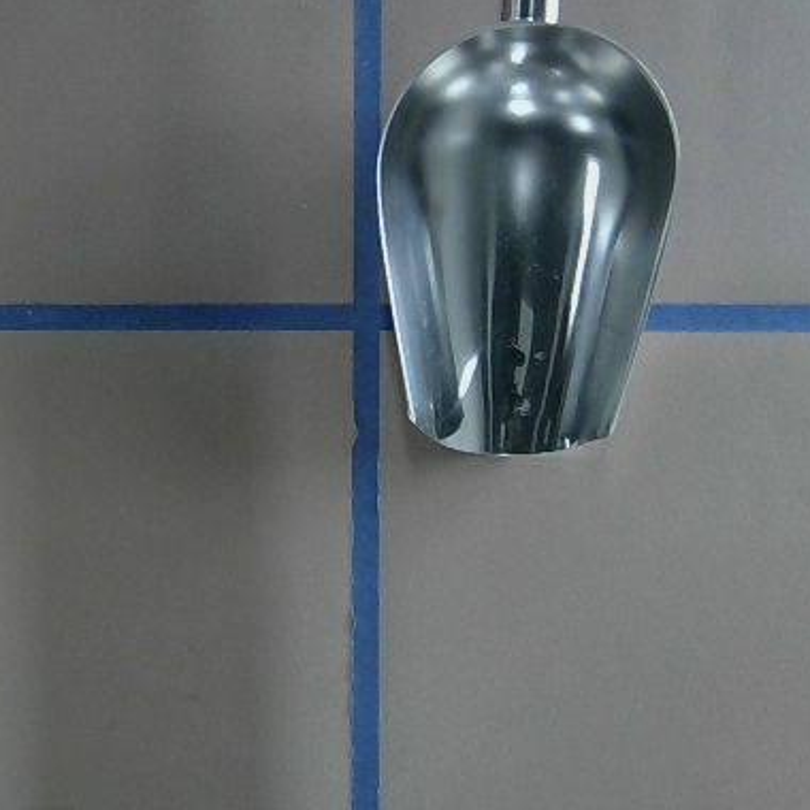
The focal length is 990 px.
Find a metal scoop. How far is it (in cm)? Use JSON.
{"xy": [529, 150], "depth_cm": 32.3}
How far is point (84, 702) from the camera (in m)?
0.366
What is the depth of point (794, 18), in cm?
36.0
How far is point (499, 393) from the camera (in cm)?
34.1
